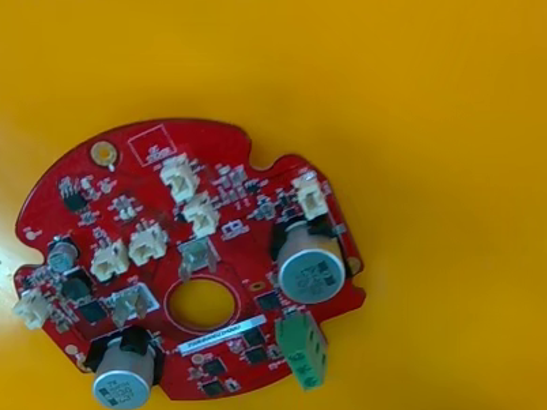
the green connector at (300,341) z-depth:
15 cm
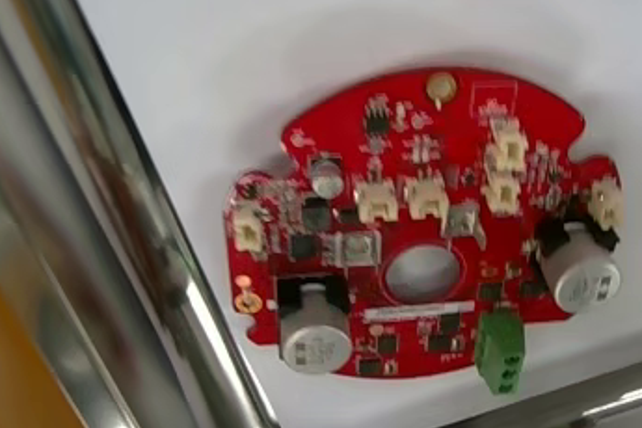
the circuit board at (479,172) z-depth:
16 cm
